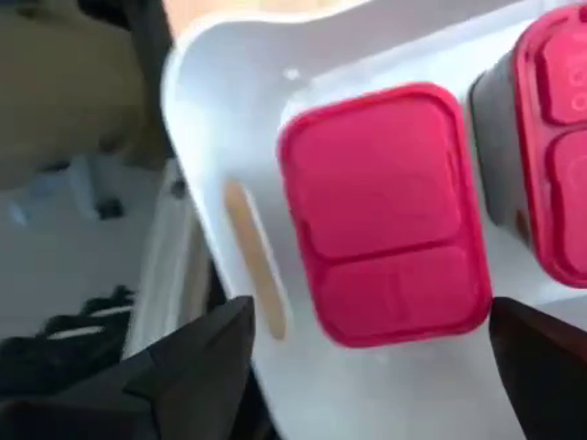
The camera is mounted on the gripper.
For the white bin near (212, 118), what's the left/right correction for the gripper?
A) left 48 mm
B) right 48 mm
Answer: A)
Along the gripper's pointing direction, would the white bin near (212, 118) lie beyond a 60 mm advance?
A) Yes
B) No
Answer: B)
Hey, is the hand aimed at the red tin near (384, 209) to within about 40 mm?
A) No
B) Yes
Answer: B)
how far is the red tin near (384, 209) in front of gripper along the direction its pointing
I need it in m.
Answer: 0.008 m
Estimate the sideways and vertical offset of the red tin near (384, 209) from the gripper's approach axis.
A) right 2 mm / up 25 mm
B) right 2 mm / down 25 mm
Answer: A)
